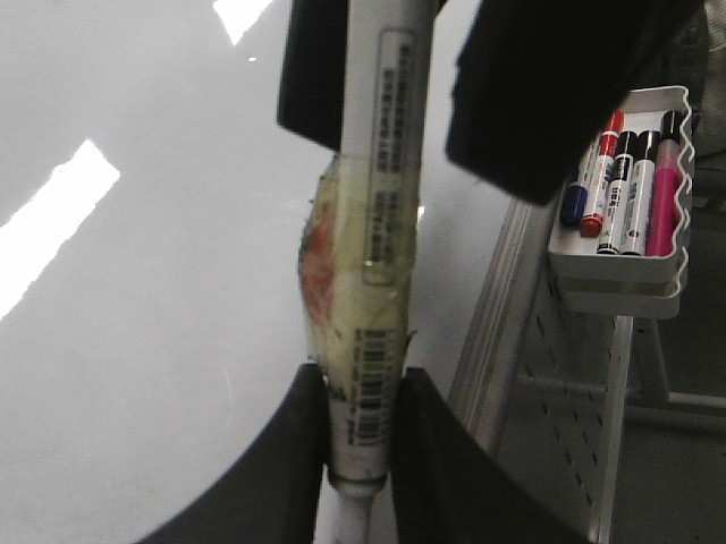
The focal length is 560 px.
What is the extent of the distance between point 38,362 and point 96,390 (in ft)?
0.06

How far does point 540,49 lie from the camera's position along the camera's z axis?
0.08 meters

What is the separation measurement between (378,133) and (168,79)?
16.2 cm

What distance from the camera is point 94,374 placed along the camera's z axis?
0.534 feet

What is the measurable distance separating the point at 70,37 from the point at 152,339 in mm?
126

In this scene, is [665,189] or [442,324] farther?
[665,189]

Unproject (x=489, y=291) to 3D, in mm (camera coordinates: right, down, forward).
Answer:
(49, 16, 218)

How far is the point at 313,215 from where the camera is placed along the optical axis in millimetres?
101

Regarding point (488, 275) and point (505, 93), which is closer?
point (505, 93)

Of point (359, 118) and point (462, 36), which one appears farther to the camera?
point (462, 36)

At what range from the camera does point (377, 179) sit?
0.290ft

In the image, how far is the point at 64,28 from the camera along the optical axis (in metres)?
0.22

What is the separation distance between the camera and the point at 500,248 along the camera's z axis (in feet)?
0.76

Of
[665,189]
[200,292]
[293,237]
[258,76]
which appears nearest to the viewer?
[200,292]

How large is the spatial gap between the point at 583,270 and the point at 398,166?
361 mm

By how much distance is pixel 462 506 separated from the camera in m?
0.07

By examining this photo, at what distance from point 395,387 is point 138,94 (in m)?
0.17

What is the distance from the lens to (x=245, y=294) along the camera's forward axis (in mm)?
188

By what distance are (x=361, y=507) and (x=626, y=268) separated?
1.139 ft

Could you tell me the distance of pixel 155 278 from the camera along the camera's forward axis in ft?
0.59

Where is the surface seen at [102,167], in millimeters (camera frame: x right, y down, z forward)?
(-90, -28, 194)

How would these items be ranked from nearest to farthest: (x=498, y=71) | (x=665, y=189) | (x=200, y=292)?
1. (x=498, y=71)
2. (x=200, y=292)
3. (x=665, y=189)

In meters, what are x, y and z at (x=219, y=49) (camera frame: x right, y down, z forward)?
(-0.060, -0.084, 0.236)
